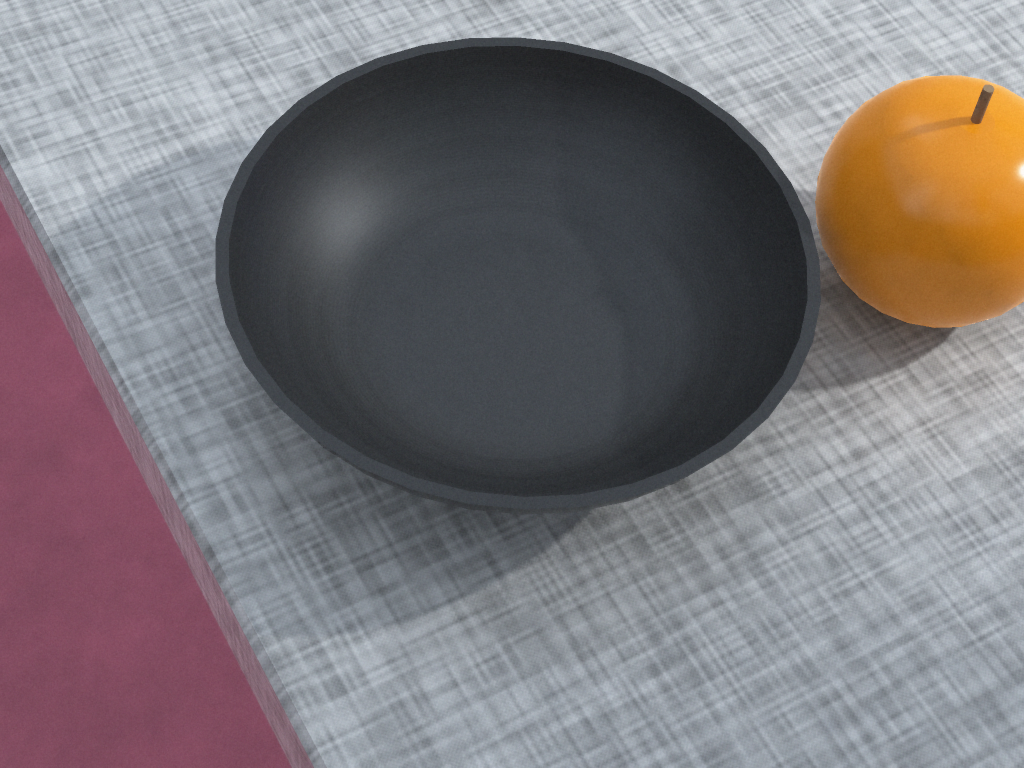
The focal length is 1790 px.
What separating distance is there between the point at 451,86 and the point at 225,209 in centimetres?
7.2

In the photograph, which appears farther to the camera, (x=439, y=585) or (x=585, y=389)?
(x=585, y=389)

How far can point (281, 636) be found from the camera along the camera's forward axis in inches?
15.05

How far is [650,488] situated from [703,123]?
0.109m

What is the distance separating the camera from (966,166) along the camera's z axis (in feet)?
1.316

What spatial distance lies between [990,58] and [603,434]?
0.574 feet

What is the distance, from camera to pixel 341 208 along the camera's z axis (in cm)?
43.5

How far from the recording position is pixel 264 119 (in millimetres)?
468

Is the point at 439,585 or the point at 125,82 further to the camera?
the point at 125,82

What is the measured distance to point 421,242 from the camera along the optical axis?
17.42 inches

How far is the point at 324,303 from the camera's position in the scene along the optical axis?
424mm

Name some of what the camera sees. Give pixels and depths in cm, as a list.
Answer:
- bowl (517,274): 43.9 cm

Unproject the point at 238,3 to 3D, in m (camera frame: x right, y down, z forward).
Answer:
(-0.075, -0.104, 0.493)

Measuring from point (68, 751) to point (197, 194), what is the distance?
2.427 feet

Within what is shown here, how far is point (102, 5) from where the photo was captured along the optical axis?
48.9 centimetres

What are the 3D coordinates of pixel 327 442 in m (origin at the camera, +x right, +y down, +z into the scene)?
(-0.038, 0.012, 0.371)

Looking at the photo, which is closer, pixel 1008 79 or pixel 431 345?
pixel 431 345

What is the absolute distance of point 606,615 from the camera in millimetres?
390
